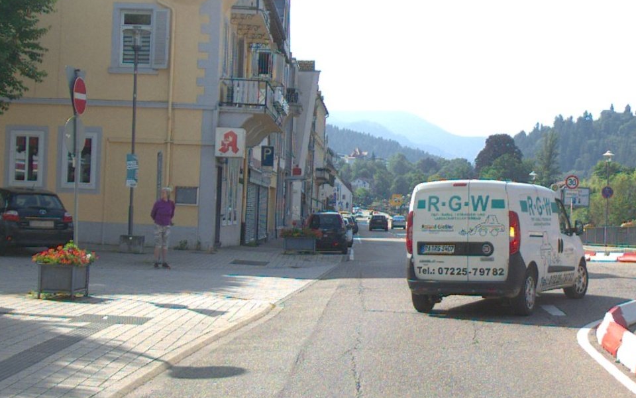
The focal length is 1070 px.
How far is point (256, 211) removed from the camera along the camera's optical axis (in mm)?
46141

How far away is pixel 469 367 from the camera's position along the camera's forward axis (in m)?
10.2

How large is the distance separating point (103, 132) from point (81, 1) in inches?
148

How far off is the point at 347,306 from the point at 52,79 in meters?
18.8

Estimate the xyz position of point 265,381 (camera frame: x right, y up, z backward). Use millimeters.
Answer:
(-457, -1523, -9451)

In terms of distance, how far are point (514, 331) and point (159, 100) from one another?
20644 millimetres

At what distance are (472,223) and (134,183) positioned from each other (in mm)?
16489

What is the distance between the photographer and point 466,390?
8.83 m

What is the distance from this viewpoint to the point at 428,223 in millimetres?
15023

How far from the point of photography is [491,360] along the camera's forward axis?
34.5 ft

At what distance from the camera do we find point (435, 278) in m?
14.9

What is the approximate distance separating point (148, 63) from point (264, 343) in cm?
2129

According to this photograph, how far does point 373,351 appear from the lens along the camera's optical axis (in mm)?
11228

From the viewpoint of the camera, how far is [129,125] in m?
32.0

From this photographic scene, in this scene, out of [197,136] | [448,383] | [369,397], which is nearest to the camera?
[369,397]

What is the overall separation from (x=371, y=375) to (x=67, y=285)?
796cm

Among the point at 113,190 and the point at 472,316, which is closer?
the point at 472,316

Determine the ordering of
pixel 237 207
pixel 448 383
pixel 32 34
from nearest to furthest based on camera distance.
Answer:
1. pixel 448 383
2. pixel 32 34
3. pixel 237 207

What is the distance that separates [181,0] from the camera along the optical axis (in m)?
31.7

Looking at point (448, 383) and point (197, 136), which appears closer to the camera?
point (448, 383)

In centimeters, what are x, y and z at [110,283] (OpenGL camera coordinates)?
(-380, -148, -1996)

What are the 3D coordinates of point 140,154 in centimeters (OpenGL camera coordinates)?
(-520, 124, -3186)

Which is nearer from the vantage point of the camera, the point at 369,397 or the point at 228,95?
the point at 369,397
